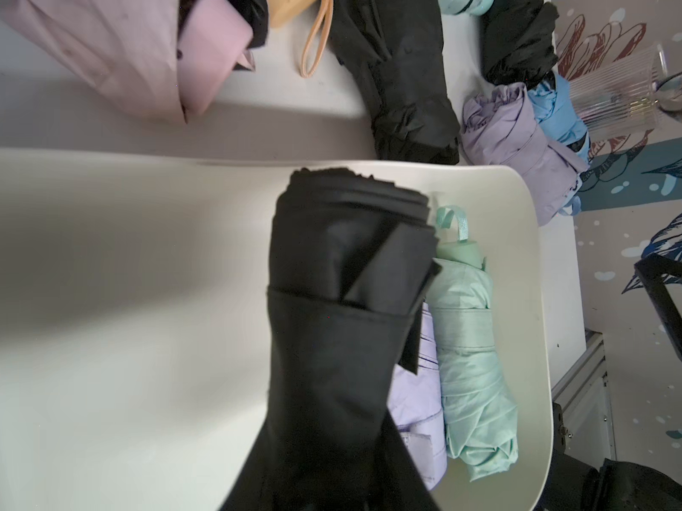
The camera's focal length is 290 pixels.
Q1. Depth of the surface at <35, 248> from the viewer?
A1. 125 mm.

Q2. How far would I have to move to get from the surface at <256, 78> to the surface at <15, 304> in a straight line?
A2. 172 mm.

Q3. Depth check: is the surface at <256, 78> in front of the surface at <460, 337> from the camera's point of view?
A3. Yes.

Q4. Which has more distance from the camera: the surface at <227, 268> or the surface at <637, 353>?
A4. The surface at <637, 353>.

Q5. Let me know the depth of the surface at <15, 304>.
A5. 122 mm.

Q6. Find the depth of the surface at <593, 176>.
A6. 524 mm.

